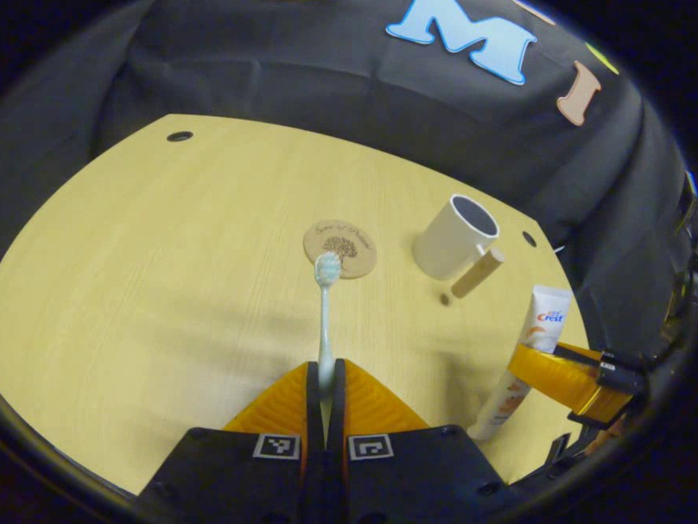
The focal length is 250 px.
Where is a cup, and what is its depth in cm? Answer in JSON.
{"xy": [462, 232], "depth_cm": 29.6}
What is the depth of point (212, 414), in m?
0.18
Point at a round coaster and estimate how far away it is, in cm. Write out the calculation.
Position in the image: (335, 236)
Edges: (307, 230), (374, 265)
Size in pixels = √((374 − 307)² + (265 − 230)²) = 76 px
Actual size ≈ 10.6 cm
Depth = focal length × actual size ÷ size in pixels = 250 × 10.6 ÷ 76 = 34.9 cm
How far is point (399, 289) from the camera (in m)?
0.33
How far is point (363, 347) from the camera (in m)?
0.26
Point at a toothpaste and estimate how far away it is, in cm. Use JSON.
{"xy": [501, 403], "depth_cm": 16.0}
